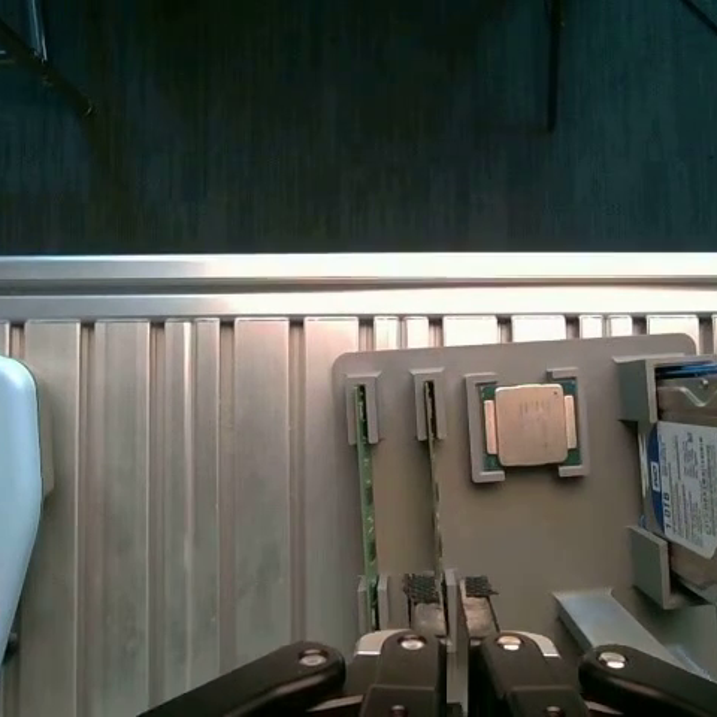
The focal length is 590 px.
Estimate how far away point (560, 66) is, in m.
1.240
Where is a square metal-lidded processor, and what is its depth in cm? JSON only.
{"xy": [531, 411], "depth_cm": 31.8}
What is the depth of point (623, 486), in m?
0.333
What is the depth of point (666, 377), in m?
0.295
